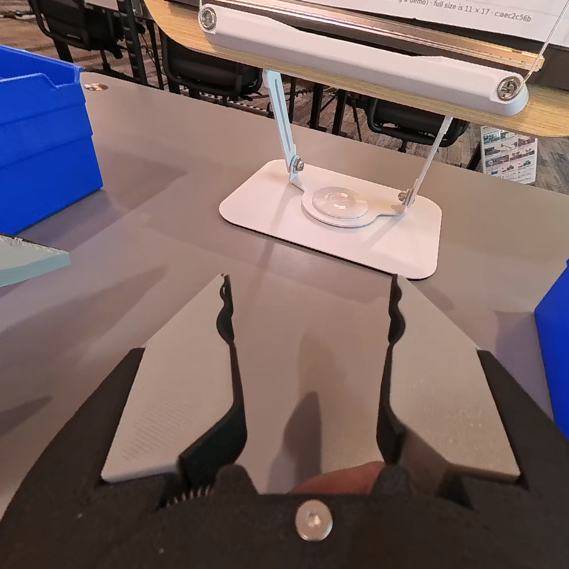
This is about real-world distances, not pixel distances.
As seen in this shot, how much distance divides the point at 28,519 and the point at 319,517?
0.162 ft

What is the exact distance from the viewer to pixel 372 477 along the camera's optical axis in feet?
0.437

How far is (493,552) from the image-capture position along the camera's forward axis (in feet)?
0.133

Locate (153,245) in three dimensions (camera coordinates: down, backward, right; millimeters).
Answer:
(-32, -290, -112)

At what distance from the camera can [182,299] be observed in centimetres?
24.5

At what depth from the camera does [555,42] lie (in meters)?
0.170

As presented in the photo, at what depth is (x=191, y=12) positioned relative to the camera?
242 millimetres

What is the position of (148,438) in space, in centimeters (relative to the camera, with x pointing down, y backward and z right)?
(3.3, -6.6, -2.8)

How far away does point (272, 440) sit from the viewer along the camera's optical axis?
0.563ft

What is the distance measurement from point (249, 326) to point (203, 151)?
303 millimetres

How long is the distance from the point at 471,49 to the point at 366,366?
0.202 metres

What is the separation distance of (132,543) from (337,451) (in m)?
0.144

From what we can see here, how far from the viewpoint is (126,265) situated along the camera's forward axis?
268mm

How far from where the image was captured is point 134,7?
670 millimetres

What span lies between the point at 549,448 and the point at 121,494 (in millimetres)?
84

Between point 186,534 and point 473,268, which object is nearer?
point 186,534

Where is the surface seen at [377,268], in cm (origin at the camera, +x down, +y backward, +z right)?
(-1.2, -28.4, 8.7)

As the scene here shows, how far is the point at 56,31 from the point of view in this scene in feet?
7.923

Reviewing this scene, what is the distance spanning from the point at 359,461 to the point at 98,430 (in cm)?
14.3
